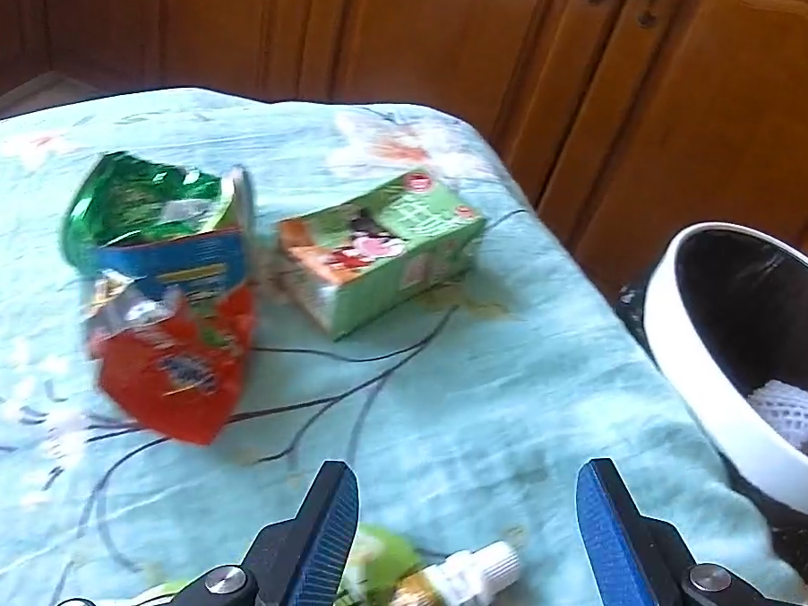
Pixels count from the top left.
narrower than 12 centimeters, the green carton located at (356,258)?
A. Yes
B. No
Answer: A. Yes
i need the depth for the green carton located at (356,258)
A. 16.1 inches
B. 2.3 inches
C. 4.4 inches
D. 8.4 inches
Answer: D. 8.4 inches
